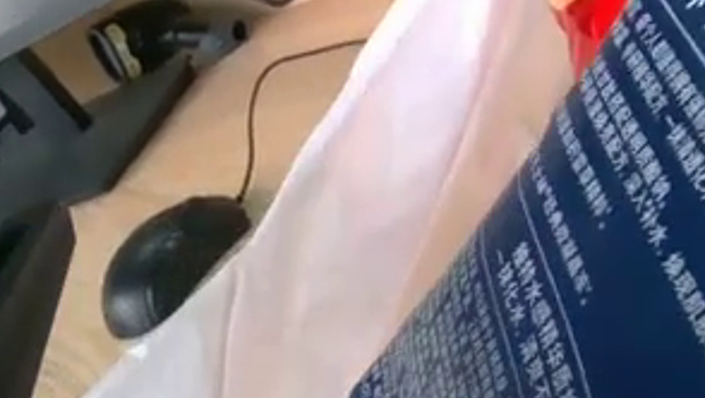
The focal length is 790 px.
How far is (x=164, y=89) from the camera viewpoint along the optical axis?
25.16 inches

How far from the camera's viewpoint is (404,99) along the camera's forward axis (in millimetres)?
199

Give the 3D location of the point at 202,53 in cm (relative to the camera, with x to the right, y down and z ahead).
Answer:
(-12.5, -12.1, 66.0)

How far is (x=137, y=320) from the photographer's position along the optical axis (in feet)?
1.13

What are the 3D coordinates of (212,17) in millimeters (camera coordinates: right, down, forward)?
(-120, -155, 679)

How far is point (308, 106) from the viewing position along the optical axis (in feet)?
1.60

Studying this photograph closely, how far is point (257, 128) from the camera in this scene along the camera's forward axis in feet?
1.67

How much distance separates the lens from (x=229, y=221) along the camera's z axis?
38.8 cm

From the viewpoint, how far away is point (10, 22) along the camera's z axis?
0.55 metres

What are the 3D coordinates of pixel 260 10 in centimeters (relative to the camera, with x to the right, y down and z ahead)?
(-7.6, -15.6, 66.1)

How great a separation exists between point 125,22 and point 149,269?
438 millimetres

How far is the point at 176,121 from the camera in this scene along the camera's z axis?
1.971 feet

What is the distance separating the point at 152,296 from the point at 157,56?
43.7 centimetres

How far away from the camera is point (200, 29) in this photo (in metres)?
0.68
